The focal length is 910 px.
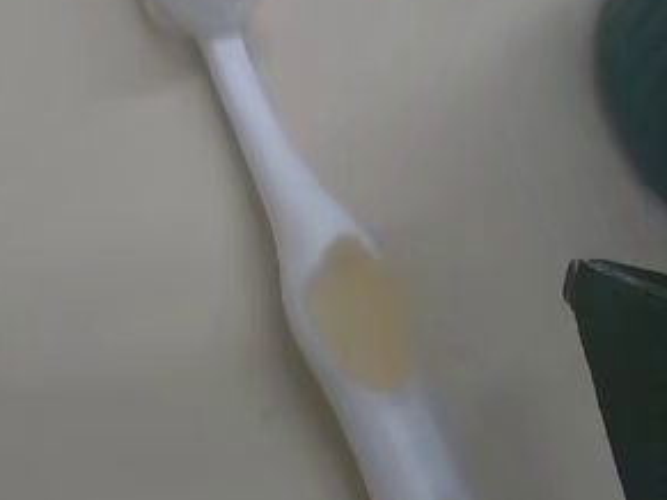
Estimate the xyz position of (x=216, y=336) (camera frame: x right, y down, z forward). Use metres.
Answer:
(-0.016, 0.012, 0.121)

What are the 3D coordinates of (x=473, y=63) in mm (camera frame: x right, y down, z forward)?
(22, -31, 151)

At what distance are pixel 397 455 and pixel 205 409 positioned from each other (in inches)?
0.99

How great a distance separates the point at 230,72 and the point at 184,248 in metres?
0.027

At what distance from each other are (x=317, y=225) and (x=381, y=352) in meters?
0.019

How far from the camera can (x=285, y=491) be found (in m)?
0.114

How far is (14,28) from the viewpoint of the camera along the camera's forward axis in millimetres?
137

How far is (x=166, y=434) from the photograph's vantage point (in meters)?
0.114

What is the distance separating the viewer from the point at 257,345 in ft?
0.400

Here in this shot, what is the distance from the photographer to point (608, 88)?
6.03 inches

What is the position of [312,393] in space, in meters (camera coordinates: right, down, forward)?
(-0.003, 0.019, 0.120)

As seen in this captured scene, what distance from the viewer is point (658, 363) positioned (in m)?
0.087

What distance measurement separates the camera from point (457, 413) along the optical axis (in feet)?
0.403

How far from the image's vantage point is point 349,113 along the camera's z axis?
14.1 cm

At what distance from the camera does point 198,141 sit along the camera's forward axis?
0.133 m

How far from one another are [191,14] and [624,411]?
81 mm

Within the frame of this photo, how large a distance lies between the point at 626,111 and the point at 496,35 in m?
0.024

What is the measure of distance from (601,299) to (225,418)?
4.8 centimetres
